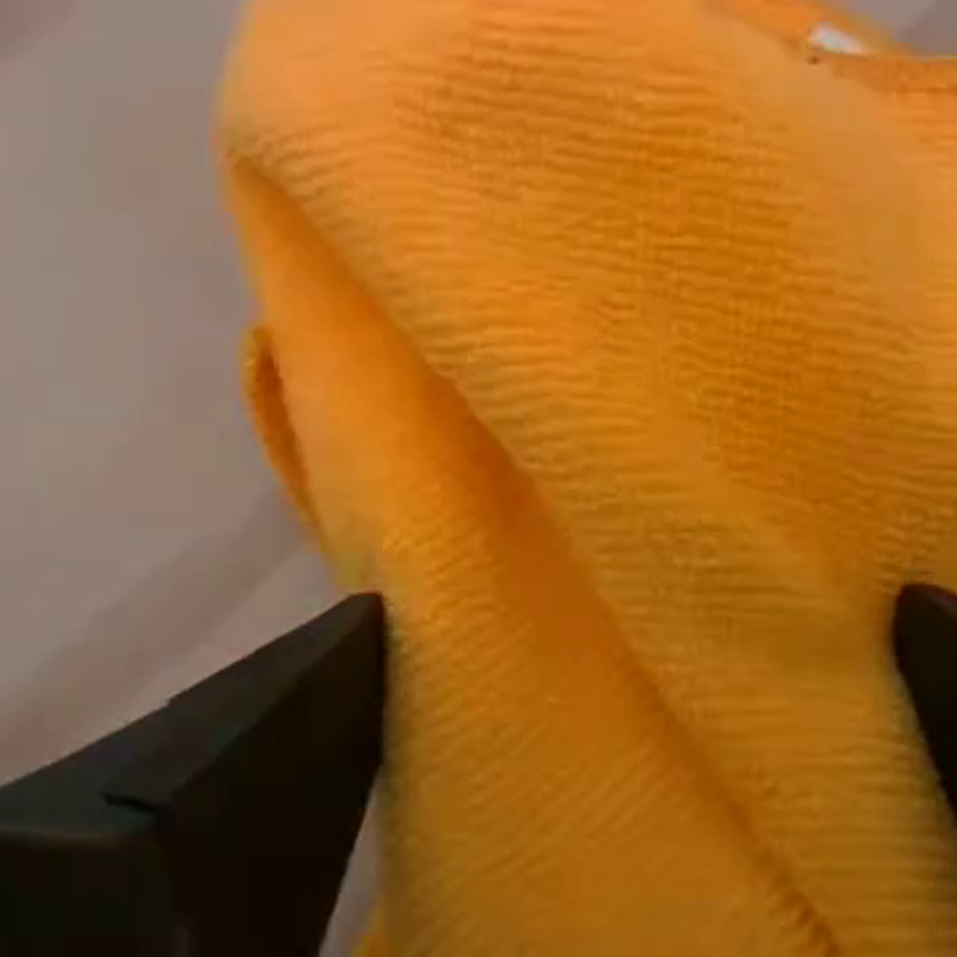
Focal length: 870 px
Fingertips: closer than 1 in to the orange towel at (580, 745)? Yep
